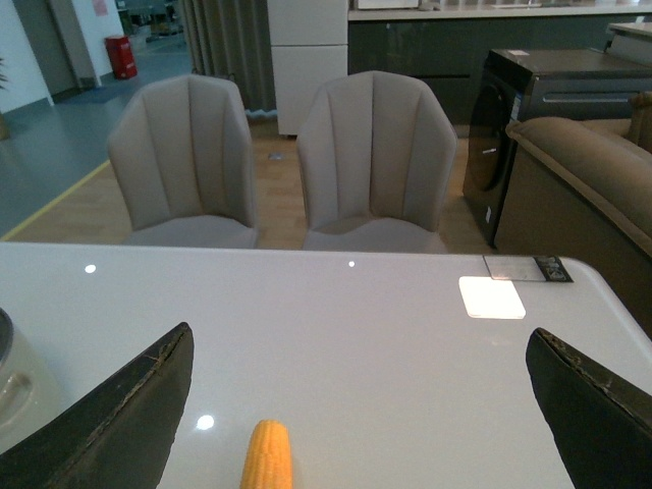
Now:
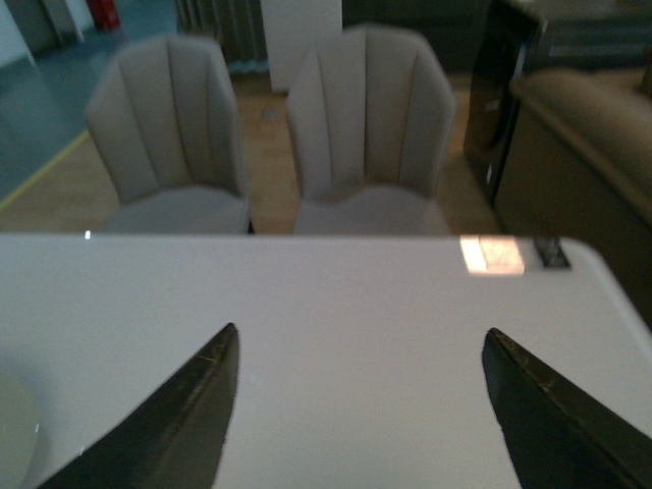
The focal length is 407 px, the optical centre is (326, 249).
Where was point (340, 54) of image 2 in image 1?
[349, 94]
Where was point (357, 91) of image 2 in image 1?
[364, 127]
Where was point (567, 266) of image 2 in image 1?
[568, 280]
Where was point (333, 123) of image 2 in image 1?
[341, 157]
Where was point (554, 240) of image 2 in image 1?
[554, 259]
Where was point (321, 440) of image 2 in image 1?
[337, 432]
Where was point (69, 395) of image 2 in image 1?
[89, 388]
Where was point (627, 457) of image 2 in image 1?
on the gripper
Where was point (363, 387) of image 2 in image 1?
[376, 386]
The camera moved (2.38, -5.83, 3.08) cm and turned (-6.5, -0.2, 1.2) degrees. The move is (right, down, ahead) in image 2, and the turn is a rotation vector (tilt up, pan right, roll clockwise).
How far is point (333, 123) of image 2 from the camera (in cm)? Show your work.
Match in image 1: (341, 157)
Lens distortion: small
Corrected for the turn = (341, 157) rotated by (6.5, 0.2, -1.2) degrees = (340, 107)
Disparity in y = 107 - 123 = -16 px
Pixels from centre = 107 - 249 = -142 px
Depth = (focal length * move down - pixels from centre * move ahead) / disparity = (407 * (-5.83) - (-142) * 3.08) / (-16) = (-2372.81 - (-437.36)) / (-16) = -1935.45 / (-16) = 121.0 cm
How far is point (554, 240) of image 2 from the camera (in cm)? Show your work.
Match in image 1: (554, 259)
Lens distortion: small
Corrected for the turn = (554, 259) rotated by (6.5, 0.2, -1.2) degrees = (557, 208)
Disparity in y = 208 - 240 = -32 px
Pixels from centre = 208 - 249 = -41 px
Depth = (focal length * move down - pixels from centre * move ahead) / disparity = (407 * (-5.83) - (-41) * 3.08) / (-32) = (-2372.81 - (-126.28)) / (-32) = -2246.53 / (-32) = 70.2 cm
